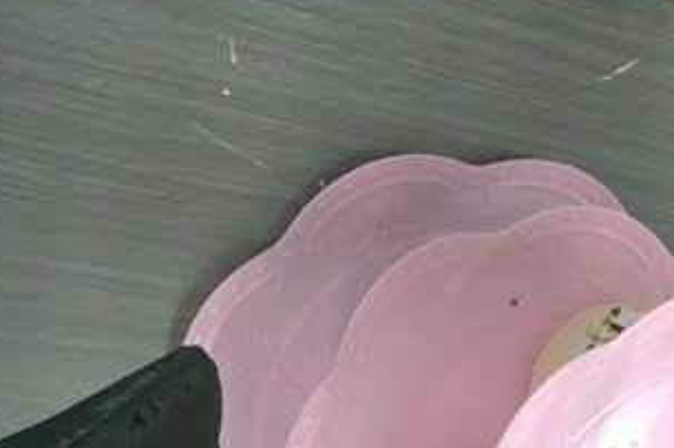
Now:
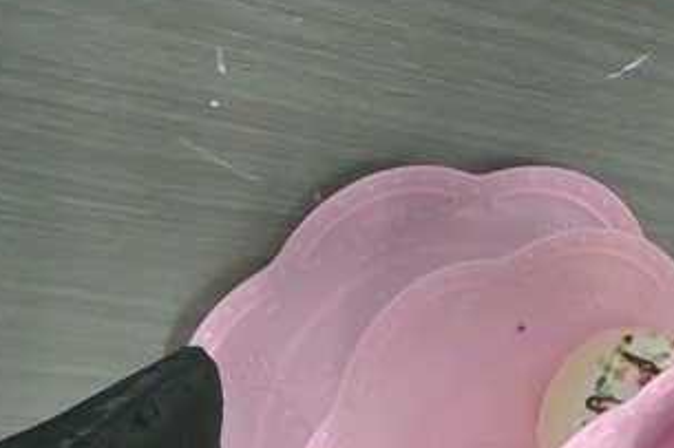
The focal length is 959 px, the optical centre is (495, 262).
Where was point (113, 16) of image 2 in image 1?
[132, 6]
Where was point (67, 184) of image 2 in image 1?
[83, 163]
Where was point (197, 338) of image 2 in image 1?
[201, 317]
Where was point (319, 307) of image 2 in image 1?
[320, 289]
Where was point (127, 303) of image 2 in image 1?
[136, 280]
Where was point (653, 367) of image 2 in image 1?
hidden
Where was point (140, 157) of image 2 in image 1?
[153, 141]
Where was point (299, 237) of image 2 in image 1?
[303, 219]
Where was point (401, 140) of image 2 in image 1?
[401, 132]
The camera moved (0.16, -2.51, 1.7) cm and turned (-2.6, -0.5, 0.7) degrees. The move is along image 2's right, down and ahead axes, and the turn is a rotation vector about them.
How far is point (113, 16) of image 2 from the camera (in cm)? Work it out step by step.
In image 1: (132, 6)
Lens distortion: small
With the camera's turn undone = (132, 6) rotated by (2.6, 0.5, -0.7) degrees = (133, -36)
Parallax in y = -36 - 16 = -52 px
Pixels from centre = -36 - 262 = -298 px
Depth = (focal length * move down - pixels from centre * move ahead) / parallax = (959 * (-2.51) - (-298) * 1.7) / (-52) = (-2407.09 - (-506.6)) / (-52) = -1900.49 / (-52) = 36.5 cm
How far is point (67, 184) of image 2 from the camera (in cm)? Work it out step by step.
In image 1: (83, 163)
Lens distortion: small
With the camera's turn undone = (83, 163) rotated by (2.6, 0.5, -0.7) degrees = (89, 124)
Parallax in y = 124 - 184 = -60 px
Pixels from centre = 124 - 262 = -138 px
Depth = (focal length * move down - pixels from centre * move ahead) / parallax = (959 * (-2.51) - (-138) * 1.7) / (-60) = (-2407.09 - (-234.6)) / (-60) = -2172.49 / (-60) = 36.2 cm
